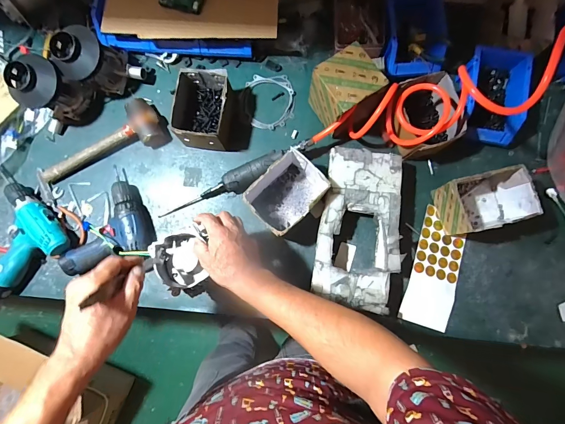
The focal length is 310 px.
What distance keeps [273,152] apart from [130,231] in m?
0.335

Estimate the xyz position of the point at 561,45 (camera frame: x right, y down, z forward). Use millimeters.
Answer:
(382, -229, 432)

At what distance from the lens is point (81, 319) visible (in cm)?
36.2

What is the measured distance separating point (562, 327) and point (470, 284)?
0.205m

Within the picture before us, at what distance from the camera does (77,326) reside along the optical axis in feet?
1.178

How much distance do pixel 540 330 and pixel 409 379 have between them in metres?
0.559

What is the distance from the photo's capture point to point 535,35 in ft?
2.193

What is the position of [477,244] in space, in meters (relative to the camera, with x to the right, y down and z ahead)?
(0.409, 0.067, 0.661)

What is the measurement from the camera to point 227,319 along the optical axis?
1.227 metres

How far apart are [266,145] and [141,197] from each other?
0.303 m

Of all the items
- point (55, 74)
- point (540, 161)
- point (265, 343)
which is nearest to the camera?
point (55, 74)

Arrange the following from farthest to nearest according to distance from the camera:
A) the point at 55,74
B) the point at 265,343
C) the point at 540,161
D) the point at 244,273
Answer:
the point at 265,343 → the point at 540,161 → the point at 55,74 → the point at 244,273

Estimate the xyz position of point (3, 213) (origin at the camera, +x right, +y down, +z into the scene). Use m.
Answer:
(-0.629, 0.003, 0.711)

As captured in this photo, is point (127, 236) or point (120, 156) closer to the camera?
point (127, 236)

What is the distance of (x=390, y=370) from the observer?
31.4cm

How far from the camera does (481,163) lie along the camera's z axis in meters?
0.686

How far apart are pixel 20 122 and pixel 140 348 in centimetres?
97.8

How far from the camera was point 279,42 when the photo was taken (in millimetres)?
697

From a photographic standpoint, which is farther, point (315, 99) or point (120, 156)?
point (120, 156)

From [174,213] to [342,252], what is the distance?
0.377 meters

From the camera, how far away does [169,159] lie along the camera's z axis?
70.8 cm

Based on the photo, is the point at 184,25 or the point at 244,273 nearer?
the point at 244,273

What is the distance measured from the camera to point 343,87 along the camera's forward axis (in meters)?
0.571
